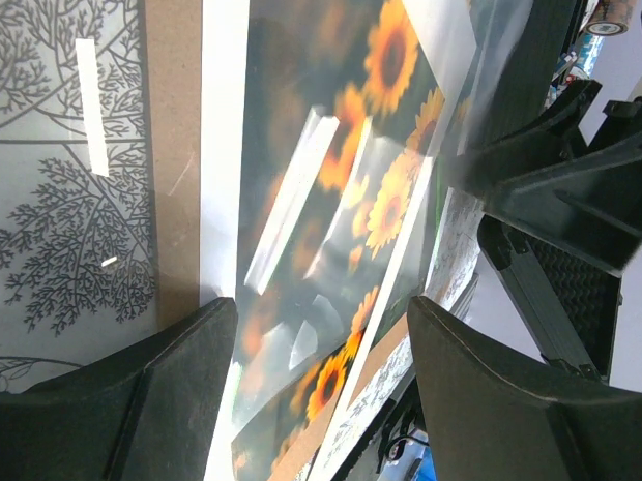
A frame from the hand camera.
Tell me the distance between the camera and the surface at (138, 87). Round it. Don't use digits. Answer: Ten centimetres.
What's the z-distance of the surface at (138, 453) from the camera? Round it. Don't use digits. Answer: Eight centimetres.
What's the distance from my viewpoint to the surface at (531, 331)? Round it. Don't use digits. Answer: Forty-six centimetres.
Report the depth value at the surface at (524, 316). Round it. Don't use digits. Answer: Forty-five centimetres.
